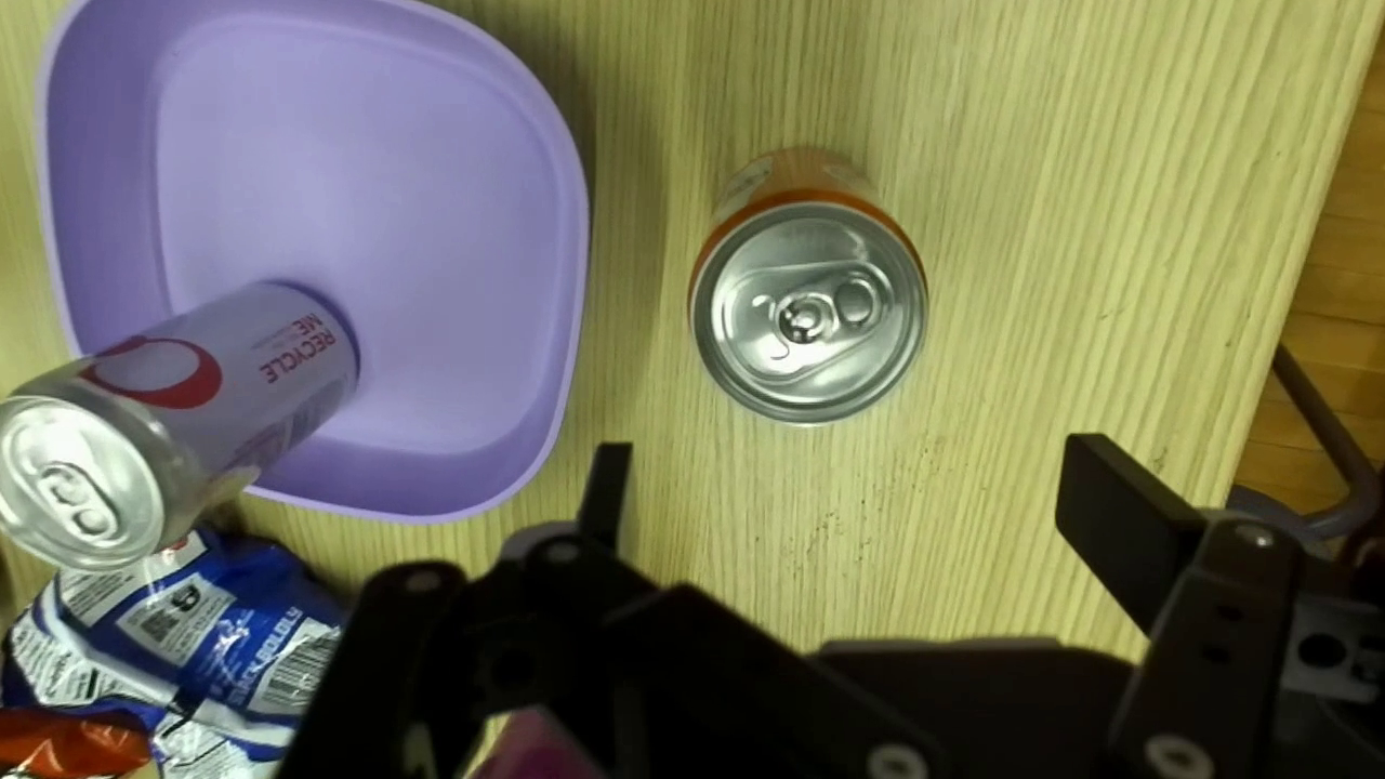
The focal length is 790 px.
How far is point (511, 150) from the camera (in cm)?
27.3
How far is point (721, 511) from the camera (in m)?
0.323
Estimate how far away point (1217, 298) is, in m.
0.275
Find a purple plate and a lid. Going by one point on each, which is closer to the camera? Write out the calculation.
Purple plate: at (315, 144), depth ≈ 27.8 cm
Lid: at (809, 301), depth ≈ 17.9 cm
Comparison: 17.9 < 27.8
Answer: lid
